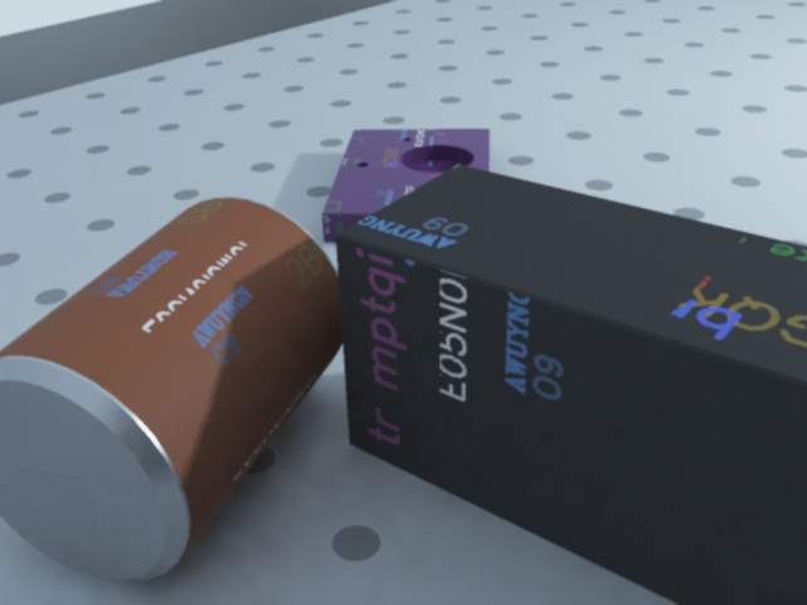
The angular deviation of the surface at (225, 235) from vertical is 77°.
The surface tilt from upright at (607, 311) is 88°.
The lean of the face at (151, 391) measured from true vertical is 49°.
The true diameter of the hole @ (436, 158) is 39 mm.
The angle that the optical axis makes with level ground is 31°.
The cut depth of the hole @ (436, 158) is 9 mm.
